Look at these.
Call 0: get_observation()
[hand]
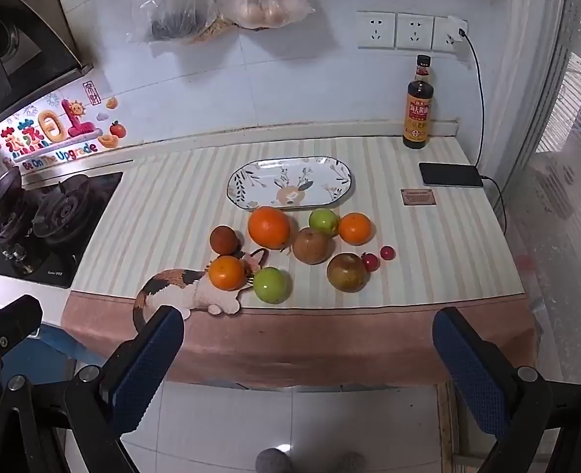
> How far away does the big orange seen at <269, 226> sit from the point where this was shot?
About 54.7 centimetres.
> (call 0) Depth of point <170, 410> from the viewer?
About 108.9 centimetres.
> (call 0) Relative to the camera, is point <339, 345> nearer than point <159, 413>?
Yes.
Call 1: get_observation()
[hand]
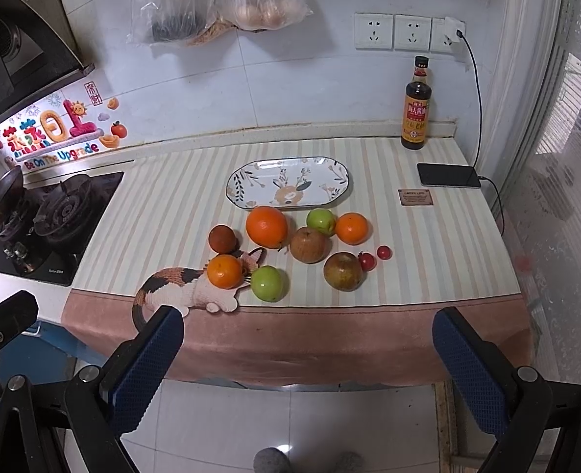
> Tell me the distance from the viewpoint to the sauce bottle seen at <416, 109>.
About 62.1 centimetres.
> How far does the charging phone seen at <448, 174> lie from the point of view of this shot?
About 63.6 centimetres.
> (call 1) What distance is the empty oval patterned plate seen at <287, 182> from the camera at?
About 68.6 centimetres.
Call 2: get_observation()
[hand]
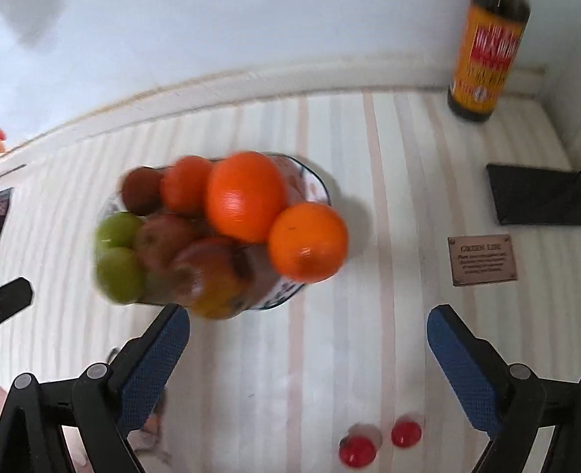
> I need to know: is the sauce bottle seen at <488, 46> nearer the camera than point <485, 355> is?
No.
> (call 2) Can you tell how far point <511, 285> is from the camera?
About 23.3 centimetres.
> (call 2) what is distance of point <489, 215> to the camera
About 26.1 centimetres.
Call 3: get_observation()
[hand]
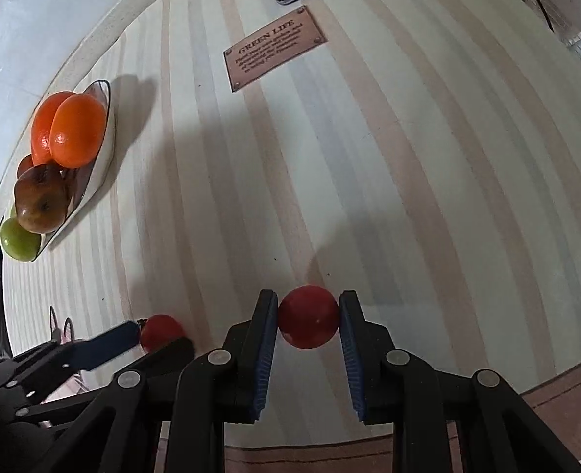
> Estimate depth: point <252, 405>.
About 6.6 centimetres.
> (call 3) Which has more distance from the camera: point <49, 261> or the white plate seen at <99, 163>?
Point <49, 261>.
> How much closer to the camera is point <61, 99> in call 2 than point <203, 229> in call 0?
29.6 centimetres.
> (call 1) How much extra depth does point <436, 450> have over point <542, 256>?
About 37.4 centimetres.
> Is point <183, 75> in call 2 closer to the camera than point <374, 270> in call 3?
No.
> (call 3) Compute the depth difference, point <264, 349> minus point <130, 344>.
About -7.6 centimetres.
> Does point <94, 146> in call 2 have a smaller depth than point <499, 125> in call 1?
Yes.
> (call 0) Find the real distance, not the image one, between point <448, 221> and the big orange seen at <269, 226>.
About 36.3 centimetres.
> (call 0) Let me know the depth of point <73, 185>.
About 77.3 centimetres.
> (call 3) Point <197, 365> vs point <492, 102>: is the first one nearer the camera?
Yes.
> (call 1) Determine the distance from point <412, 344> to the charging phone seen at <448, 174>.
About 41.6 centimetres.
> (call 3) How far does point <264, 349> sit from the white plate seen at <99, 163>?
About 22.7 centimetres.
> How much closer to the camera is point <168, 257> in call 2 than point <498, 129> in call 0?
31.0 centimetres.
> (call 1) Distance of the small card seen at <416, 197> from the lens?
About 61.8 centimetres.
